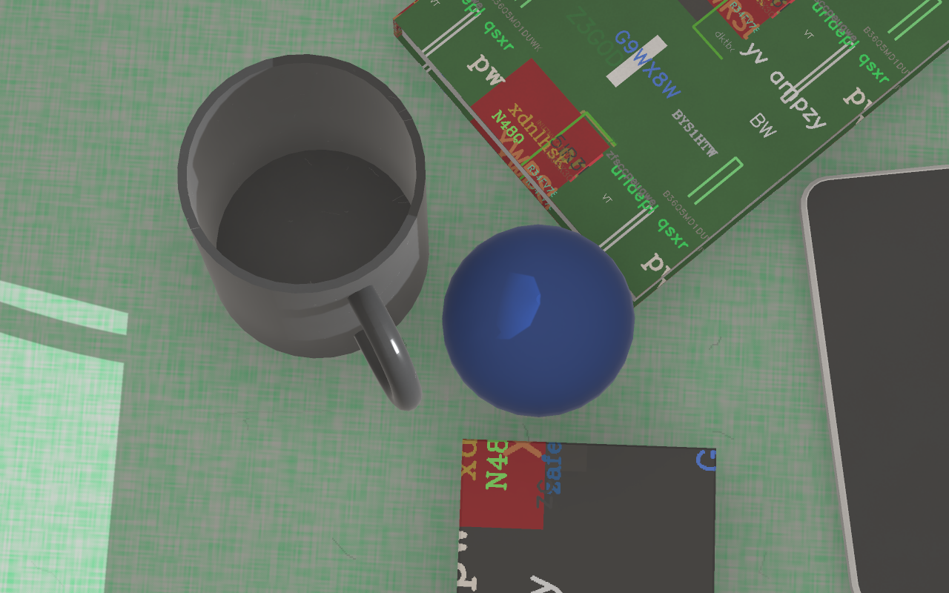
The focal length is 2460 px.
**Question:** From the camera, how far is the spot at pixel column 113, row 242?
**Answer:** 89.0 cm

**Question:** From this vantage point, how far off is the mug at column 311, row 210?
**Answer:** 88.9 cm

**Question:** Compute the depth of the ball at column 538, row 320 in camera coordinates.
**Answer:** 81.7 cm

